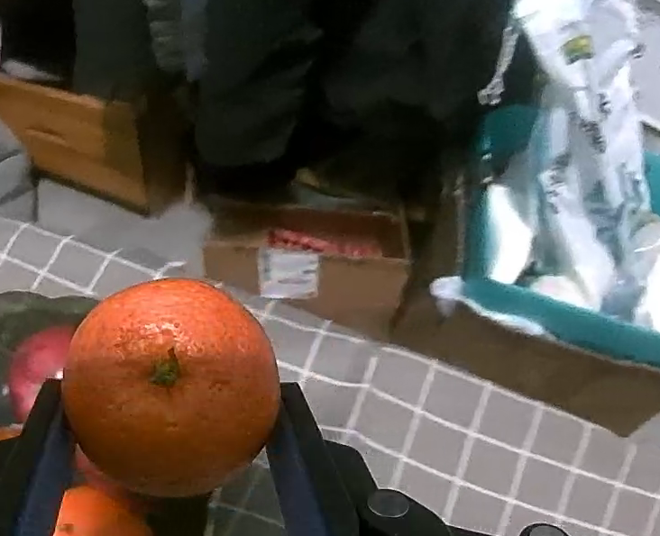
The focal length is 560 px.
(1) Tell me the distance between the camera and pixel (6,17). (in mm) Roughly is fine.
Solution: Roughly 819 mm from the viewpoint.
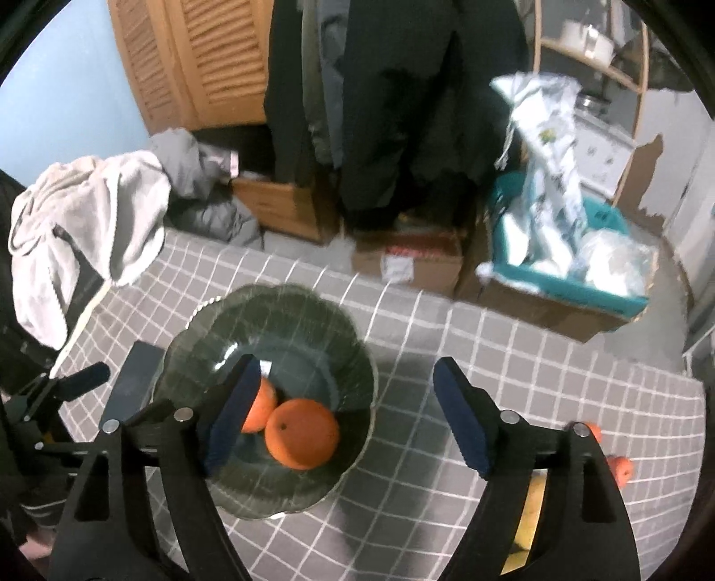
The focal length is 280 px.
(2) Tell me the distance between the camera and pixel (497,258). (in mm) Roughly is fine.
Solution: Roughly 394 mm from the viewpoint.
